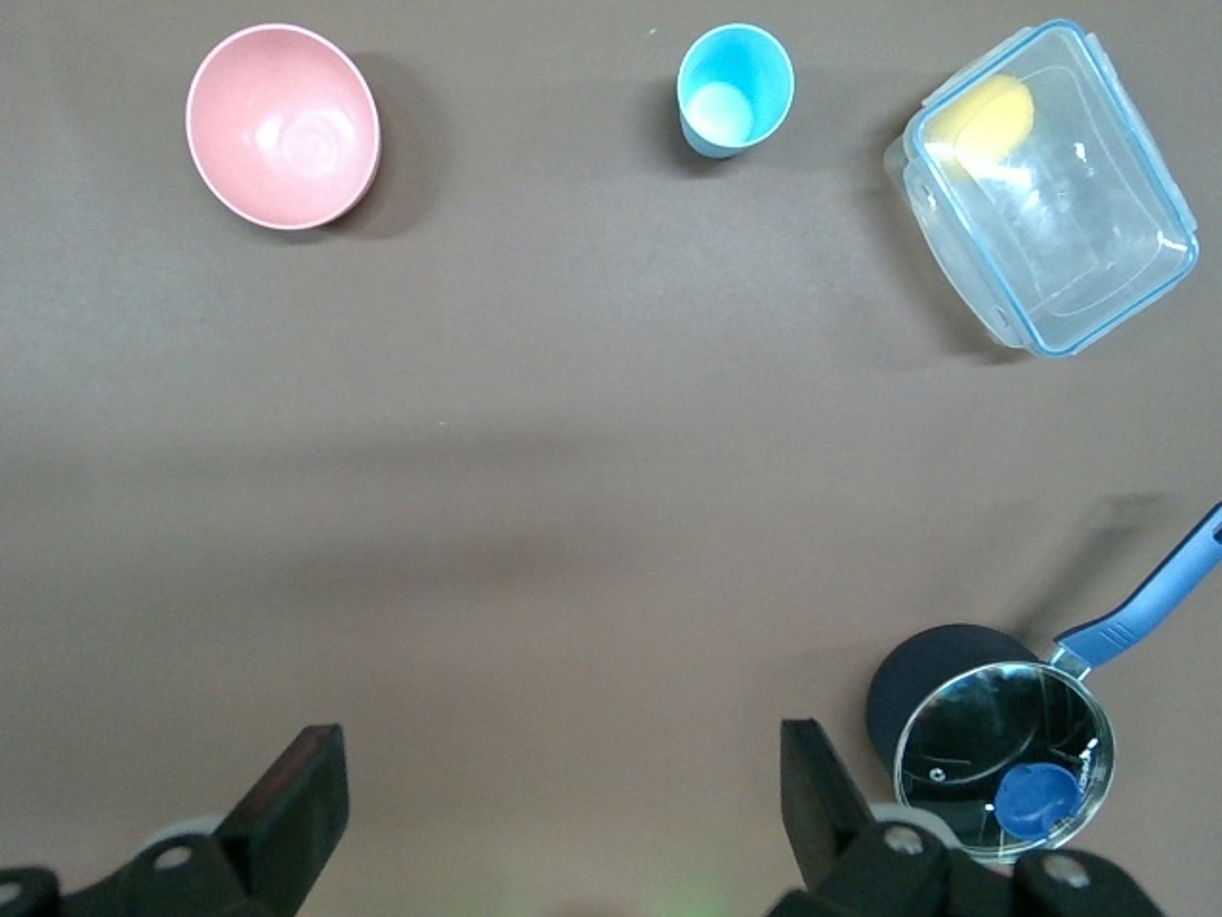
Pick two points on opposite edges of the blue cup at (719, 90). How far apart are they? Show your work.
Actual size ~ 8.2 cm
Edge pixels: (678, 90), (793, 90)
Apparent size = 793 - 678 = 115 px
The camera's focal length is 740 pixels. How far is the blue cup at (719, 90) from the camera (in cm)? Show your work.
Distance from the camera = focal length * actual size / apparent size = 740 * 8.2 / 115 = 52.8 cm
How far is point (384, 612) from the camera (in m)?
0.64
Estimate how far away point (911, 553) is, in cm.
62.6
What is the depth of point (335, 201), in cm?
55.7
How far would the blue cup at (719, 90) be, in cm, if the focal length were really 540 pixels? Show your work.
Distance from the camera = focal length * actual size / apparent size = 540 * 8.2 / 115 = 38.5 cm
